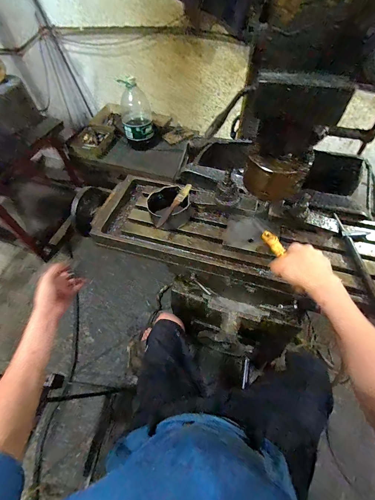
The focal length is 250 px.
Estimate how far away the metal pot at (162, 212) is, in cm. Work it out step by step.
Edge pixels: (170, 185), (170, 230)
Actual span across the line of sight ≈ 11.6 cm
Span in pixels = 230 − 185 = 45 px
Depth = focal length × actual span / span in pixels = 250 × 11.6 / 45 = 64.4 cm
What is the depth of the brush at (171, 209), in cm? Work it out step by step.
Edge pixels: (191, 184), (157, 228)
Actual span across the line of sight ≈ 13.5 cm
Span in pixels = √((191 − 157)² + (228 − 184)²) = 56 px
Depth = focal length × actual span / span in pixels = 250 × 13.5 / 56 = 60.3 cm
